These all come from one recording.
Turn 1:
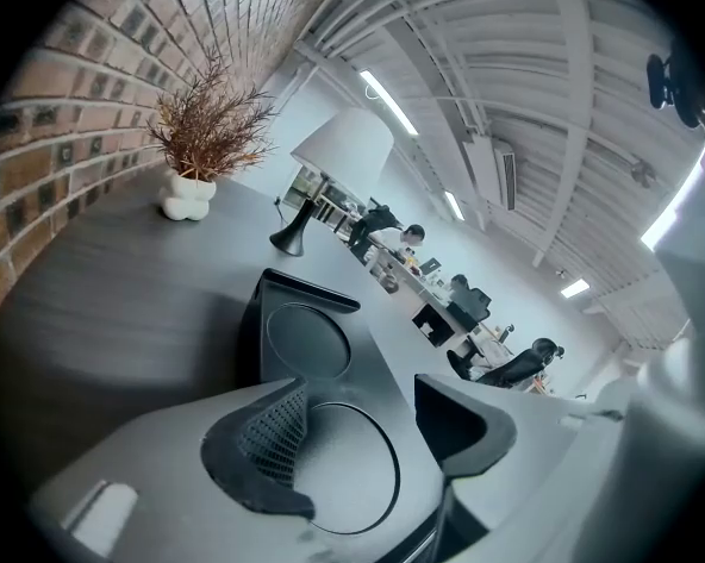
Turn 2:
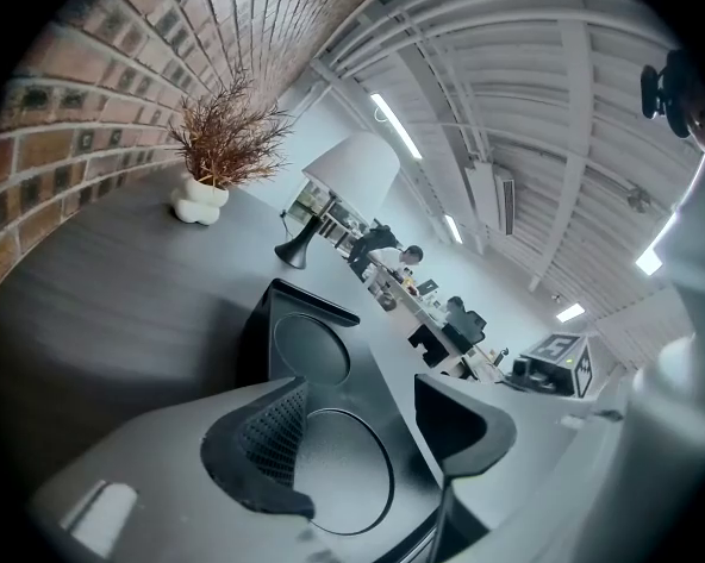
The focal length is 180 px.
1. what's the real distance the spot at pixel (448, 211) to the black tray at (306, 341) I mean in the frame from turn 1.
The spot at pixel (448, 211) and the black tray at (306, 341) sit about 502 centimeters from each other.
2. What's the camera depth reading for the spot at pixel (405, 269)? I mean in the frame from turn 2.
Relative to the camera, the spot at pixel (405, 269) sits at a depth of 202 centimeters.
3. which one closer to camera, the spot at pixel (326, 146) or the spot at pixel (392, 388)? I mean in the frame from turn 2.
Comparing how far the spot at pixel (326, 146) and the spot at pixel (392, 388) are from the camera, the nearer is the spot at pixel (392, 388).
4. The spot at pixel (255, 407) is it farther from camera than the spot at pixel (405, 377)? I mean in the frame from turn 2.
No
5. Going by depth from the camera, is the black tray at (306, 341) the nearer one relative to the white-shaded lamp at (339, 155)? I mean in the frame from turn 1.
Yes
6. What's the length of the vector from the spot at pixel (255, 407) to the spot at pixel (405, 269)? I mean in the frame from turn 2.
The spot at pixel (405, 269) lies at a distance from the spot at pixel (255, 407) of about 207 centimeters.
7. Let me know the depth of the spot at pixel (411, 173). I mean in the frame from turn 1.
Relative to the camera, the spot at pixel (411, 173) sits at a depth of 357 centimeters.
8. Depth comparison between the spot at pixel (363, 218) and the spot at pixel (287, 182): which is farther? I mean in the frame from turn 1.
Between the spot at pixel (363, 218) and the spot at pixel (287, 182), the more distant from the lens is the spot at pixel (287, 182).
